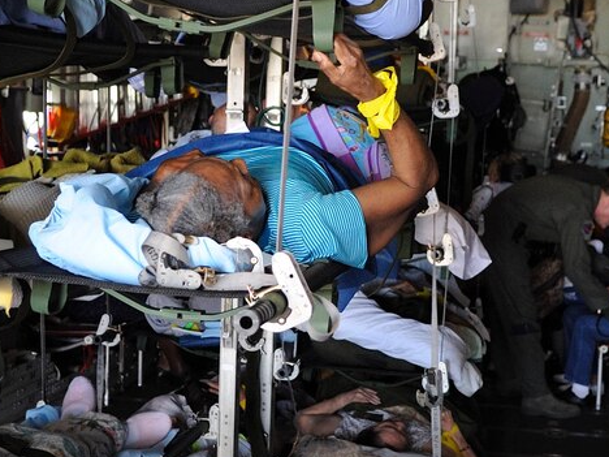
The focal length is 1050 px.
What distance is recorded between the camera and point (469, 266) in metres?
6.94

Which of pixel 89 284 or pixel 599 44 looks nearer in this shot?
pixel 89 284

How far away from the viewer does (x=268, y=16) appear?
2897 mm

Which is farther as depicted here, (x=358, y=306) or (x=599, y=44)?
(x=599, y=44)

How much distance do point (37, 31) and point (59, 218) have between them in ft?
3.26

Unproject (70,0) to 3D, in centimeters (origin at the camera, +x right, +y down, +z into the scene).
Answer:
(-80, -78, 361)

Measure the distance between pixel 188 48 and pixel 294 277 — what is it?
8.48 feet

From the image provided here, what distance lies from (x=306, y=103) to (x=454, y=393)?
8.59 ft

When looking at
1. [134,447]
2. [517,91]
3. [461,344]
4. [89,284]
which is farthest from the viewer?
[517,91]

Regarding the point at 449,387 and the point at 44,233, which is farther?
the point at 449,387

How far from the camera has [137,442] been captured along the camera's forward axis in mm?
5254

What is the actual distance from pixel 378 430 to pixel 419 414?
1.01 ft

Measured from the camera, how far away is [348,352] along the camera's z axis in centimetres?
643

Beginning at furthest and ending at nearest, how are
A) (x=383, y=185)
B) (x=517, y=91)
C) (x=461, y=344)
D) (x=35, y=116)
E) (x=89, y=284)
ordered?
1. (x=517, y=91)
2. (x=35, y=116)
3. (x=461, y=344)
4. (x=383, y=185)
5. (x=89, y=284)

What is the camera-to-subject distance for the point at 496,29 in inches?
555

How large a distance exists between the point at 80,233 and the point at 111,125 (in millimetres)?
5530

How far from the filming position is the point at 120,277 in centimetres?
283

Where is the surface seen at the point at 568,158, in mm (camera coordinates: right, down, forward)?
(3407, -909, 13569)

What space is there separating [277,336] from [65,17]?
2.70 metres

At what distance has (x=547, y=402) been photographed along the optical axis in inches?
307

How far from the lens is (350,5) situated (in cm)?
307

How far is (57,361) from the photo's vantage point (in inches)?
256

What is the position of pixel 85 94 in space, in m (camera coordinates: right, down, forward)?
(-2.06, -1.26, 9.90)
